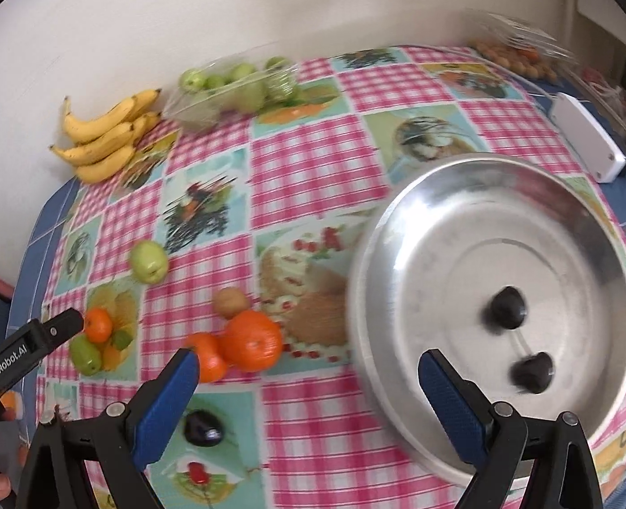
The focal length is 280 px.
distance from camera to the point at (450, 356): 6.0 in
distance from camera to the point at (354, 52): 14.1 in
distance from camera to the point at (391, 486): 4.8 in
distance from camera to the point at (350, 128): 10.4 in
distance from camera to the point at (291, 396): 6.5 in
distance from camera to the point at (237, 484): 5.5 in
